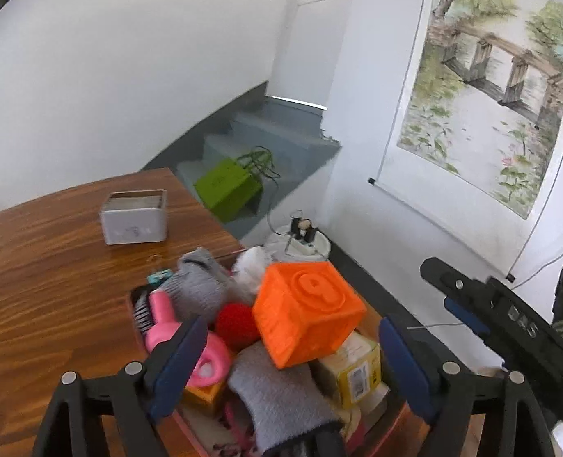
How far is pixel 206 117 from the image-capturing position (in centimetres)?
169.4

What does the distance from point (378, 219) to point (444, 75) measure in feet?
2.485

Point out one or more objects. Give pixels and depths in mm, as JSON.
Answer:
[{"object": "pink brush", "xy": [161, 320], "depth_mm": 158}, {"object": "grey sock", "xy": [280, 394], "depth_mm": 132}, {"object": "red ball", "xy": [235, 324], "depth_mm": 174}, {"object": "grey tin", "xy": [135, 218], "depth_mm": 343}, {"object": "orange block", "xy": [309, 312], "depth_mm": 138}, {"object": "yellow box", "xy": [354, 369], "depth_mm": 157}]

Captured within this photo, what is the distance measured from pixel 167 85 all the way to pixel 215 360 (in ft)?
5.907

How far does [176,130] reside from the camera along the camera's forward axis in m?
1.620

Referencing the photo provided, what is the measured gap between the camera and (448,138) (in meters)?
0.795

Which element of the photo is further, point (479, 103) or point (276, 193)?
point (276, 193)

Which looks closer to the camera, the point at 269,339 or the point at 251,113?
the point at 269,339

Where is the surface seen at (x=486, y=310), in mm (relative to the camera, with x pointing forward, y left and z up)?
(93, -105, -40)

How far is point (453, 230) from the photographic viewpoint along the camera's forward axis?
0.842 m

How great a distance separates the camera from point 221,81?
62.88 inches

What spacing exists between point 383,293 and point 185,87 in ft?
5.888

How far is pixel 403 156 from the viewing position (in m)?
0.990

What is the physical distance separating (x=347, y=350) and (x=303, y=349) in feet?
0.152

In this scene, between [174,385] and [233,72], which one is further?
[233,72]

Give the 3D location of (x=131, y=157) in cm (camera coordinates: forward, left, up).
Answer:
(152.0, 106.8, 51.9)

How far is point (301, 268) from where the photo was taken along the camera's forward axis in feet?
0.563

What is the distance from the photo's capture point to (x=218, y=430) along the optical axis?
162mm
